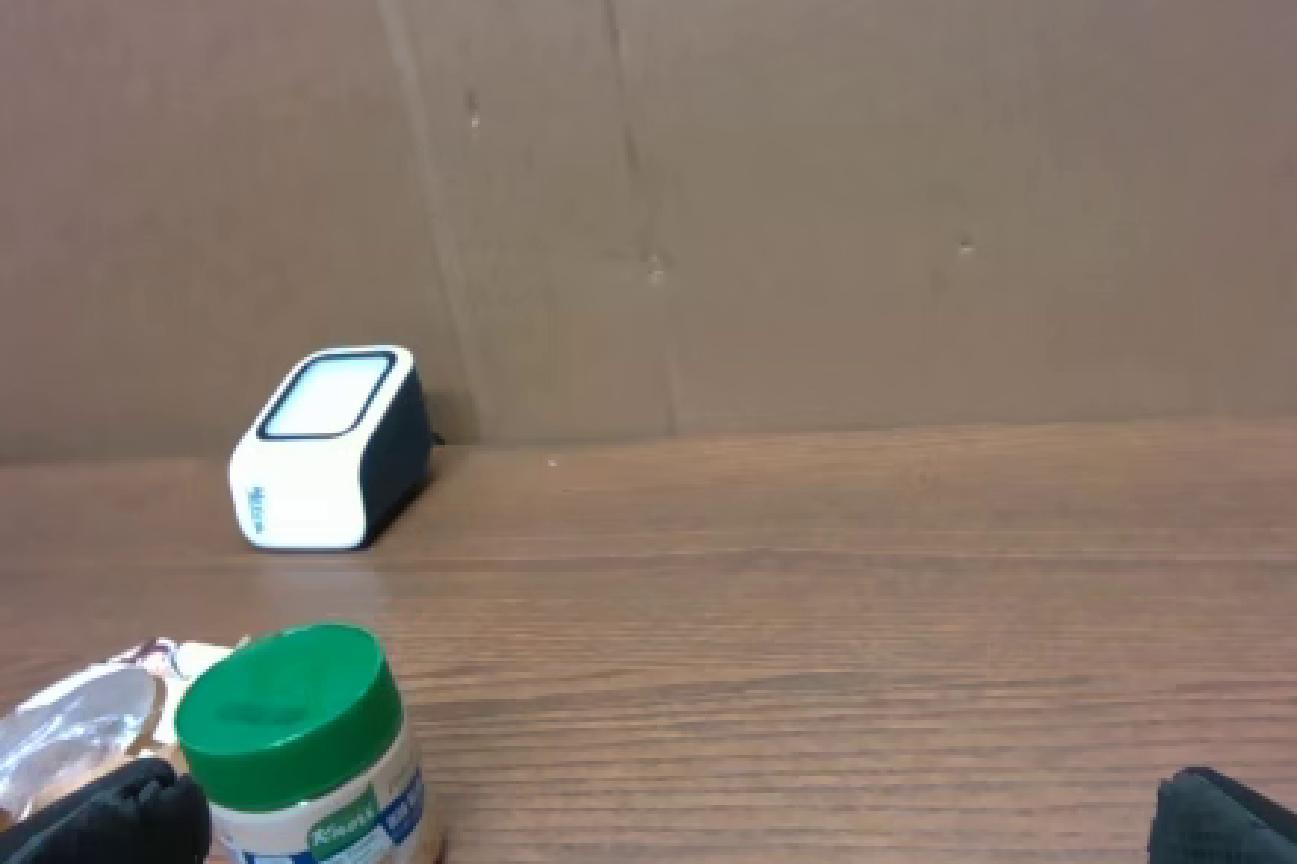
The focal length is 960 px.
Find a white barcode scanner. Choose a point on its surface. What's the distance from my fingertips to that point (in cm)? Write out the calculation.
Where the fingertips would meet: at (693, 813), depth ~ 9.5 cm
White barcode scanner: at (328, 470), depth ~ 55.5 cm
Ahead = object depth - fingertip depth = 55.5 - 9.5 = 46.0 cm
Right of the fingertips ~ -21.3 cm
Down from the fingertips ~ -3.0 cm
Distance = sqrt(ahead**2 + right**2 + down**2) = sqrt(46.0**2 + (-21.3)**2 + (-3.0)**2) = 50.8 cm
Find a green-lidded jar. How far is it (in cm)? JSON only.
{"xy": [287, 718], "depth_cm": 29.1}
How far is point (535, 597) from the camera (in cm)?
49.8
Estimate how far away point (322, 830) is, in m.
0.29
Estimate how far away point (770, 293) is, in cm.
61.2
